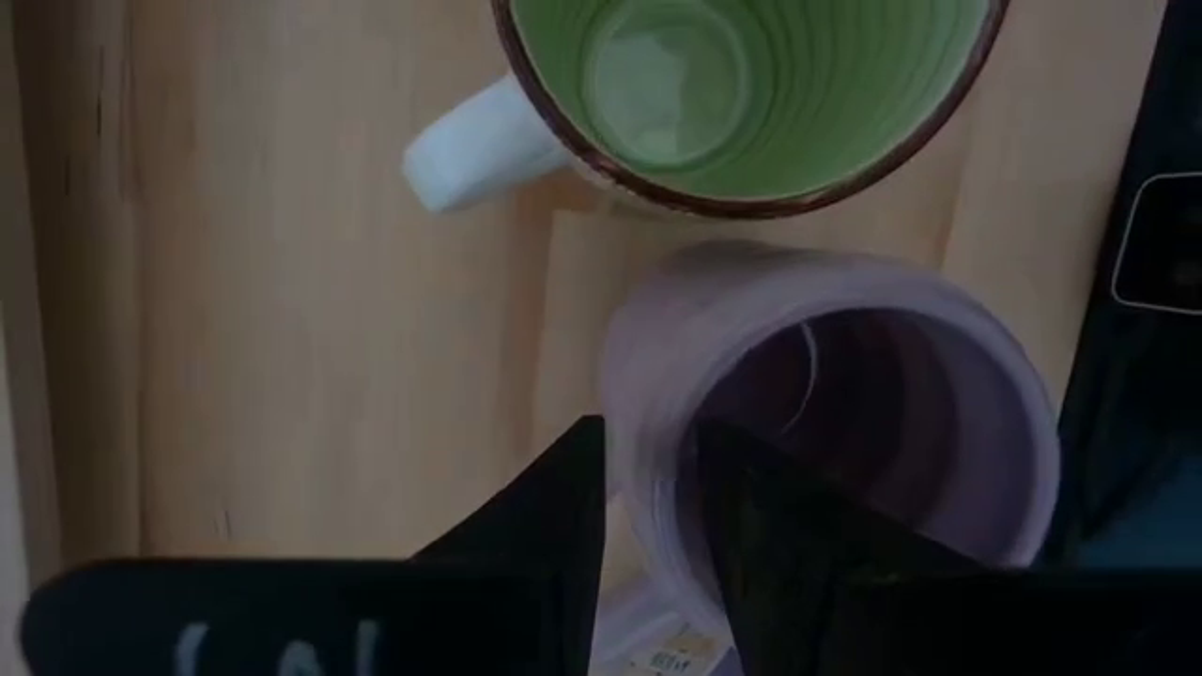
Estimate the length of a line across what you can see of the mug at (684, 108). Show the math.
True size ≈ 9.0 cm
Endpoints: (453, 108), (953, 108)
Apparent size = 953 − 453 = 500 px
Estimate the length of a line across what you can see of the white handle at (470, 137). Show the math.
True size ≈ 1.8 cm
Endpoints: (453, 109), (501, 190)
Apparent size = √((501 − 453)² + (190 − 109)²) = 94 px
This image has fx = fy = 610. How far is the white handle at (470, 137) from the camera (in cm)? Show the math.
Distance from the camera = focal length × true size ÷ apparent size = 610 × 1.8 ÷ 94 = 11.7 cm
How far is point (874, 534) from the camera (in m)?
0.065
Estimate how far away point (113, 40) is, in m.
0.187
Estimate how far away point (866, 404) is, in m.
0.170
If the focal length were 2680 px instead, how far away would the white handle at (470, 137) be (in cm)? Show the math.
Distance from the camera = focal length × true size ÷ apparent size = 2680 × 1.8 ÷ 94 = 51.3 cm
